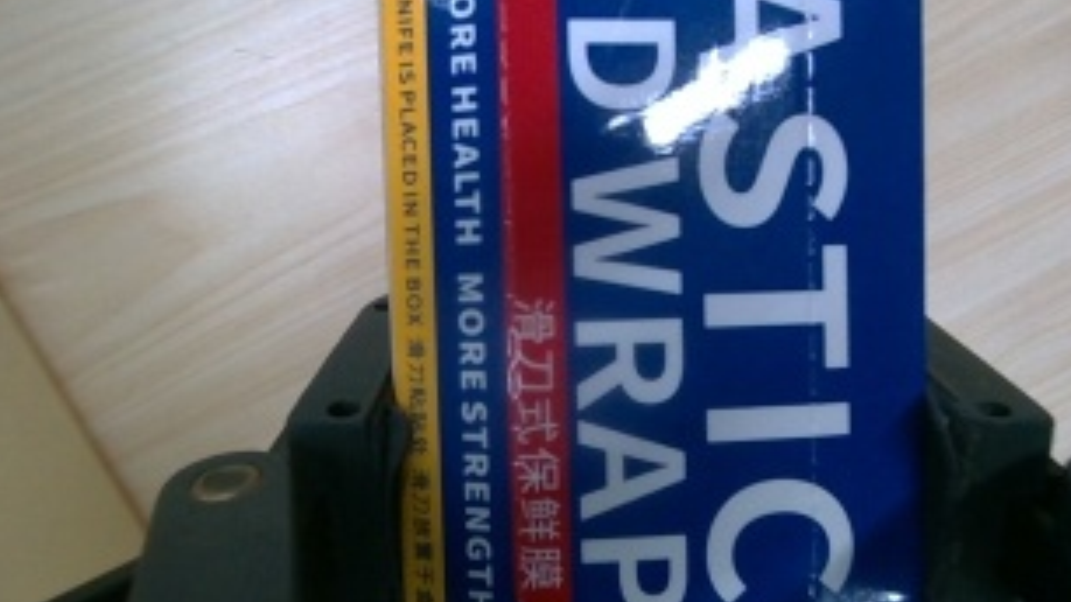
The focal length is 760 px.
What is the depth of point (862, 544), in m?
0.078
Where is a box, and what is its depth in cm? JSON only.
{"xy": [652, 29], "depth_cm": 7.7}
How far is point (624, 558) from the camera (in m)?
0.077
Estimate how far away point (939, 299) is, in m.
0.265
